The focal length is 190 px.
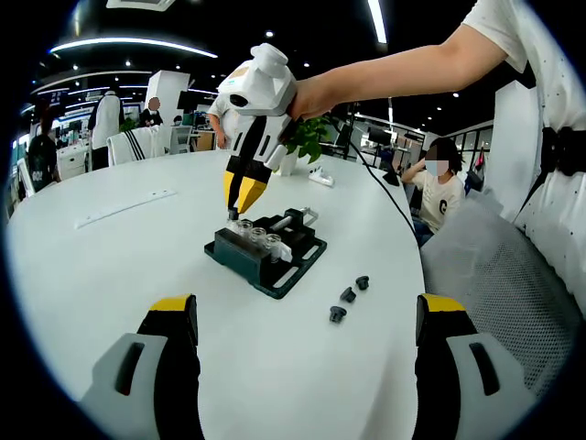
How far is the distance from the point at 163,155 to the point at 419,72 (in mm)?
1162

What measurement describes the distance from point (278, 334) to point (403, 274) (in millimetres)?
231

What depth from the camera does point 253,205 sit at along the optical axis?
1.428 ft

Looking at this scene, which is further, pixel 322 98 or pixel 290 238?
pixel 290 238

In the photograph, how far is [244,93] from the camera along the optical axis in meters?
0.164

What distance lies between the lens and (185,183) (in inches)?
19.47

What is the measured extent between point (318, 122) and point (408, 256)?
563 millimetres

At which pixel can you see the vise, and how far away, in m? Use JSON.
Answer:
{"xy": [266, 250], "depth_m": 0.215}

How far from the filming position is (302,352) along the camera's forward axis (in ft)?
0.485

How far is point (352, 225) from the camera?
1.438 ft

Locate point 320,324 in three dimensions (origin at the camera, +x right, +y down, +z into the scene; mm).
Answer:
(20, 117, 182)

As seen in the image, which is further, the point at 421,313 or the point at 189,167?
the point at 189,167

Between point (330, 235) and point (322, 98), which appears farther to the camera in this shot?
point (330, 235)

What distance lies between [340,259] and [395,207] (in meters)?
0.460

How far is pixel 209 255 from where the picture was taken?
248 mm

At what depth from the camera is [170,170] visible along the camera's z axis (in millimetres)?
603

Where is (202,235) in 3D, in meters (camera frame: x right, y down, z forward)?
(-0.165, 0.033, 0.289)

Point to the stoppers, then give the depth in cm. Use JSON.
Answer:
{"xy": [348, 293], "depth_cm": 21.7}

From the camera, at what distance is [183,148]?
97.34 inches
